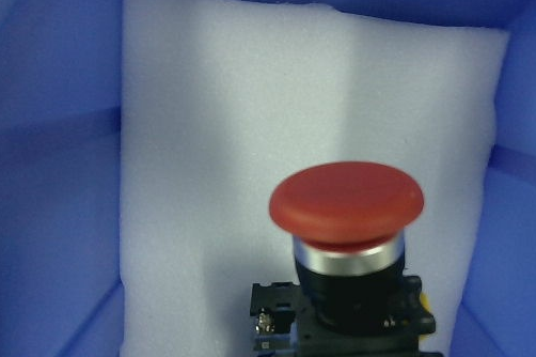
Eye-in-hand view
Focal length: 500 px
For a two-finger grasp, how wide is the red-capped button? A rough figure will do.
4 cm
